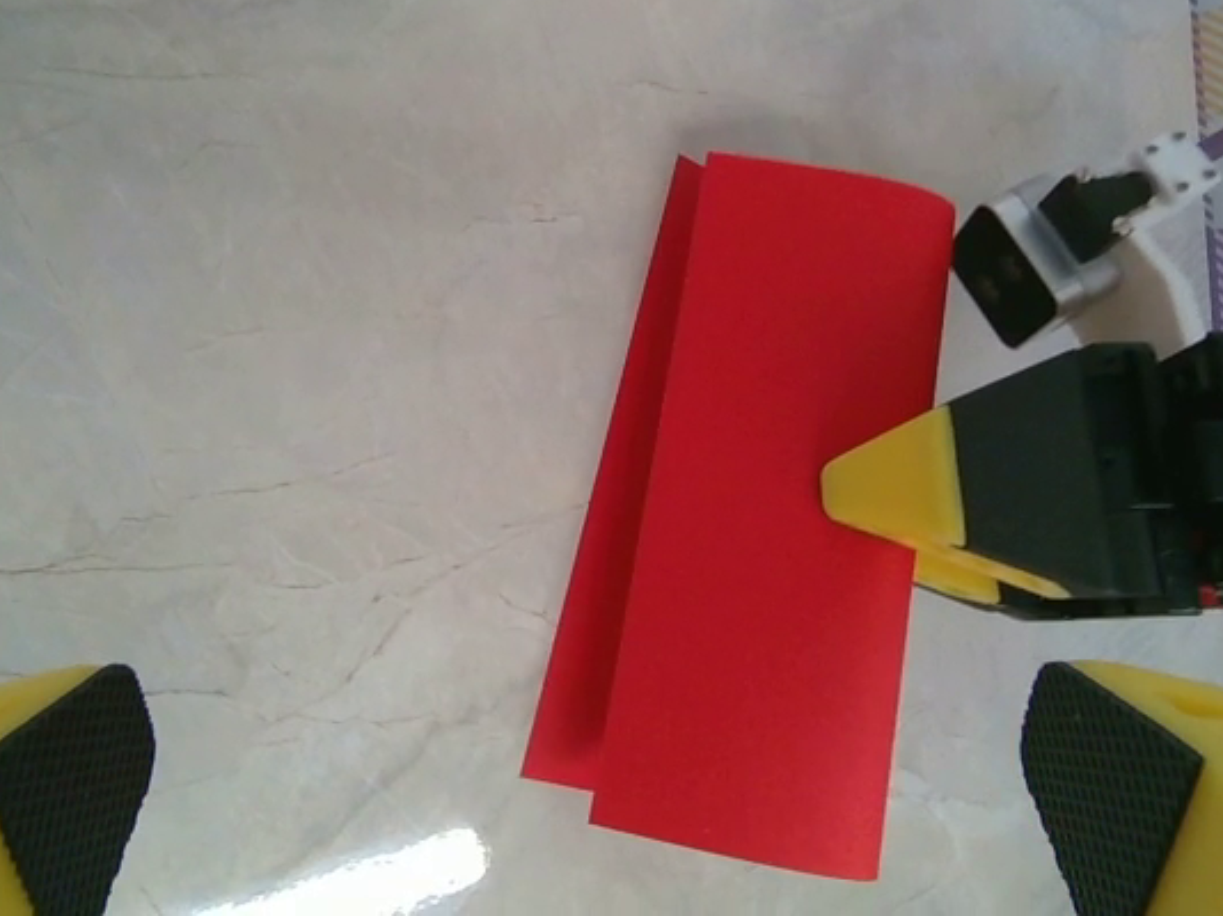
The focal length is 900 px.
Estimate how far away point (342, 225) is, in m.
0.213
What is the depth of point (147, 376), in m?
0.183
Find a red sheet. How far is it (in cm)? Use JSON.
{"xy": [743, 738], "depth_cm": 22.9}
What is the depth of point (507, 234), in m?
0.244
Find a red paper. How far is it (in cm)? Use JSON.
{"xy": [566, 738], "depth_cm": 24.3}
